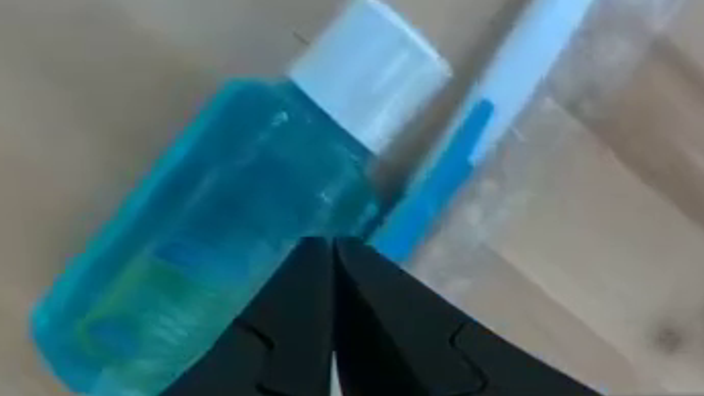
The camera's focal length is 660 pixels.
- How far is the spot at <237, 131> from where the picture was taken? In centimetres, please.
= 12.2
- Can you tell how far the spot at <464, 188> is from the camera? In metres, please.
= 0.141
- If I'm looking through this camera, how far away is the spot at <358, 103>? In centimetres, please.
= 12.3
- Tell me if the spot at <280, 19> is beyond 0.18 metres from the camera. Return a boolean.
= false
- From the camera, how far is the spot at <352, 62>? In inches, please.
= 4.8
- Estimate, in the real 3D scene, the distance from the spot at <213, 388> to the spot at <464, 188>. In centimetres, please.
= 9.0
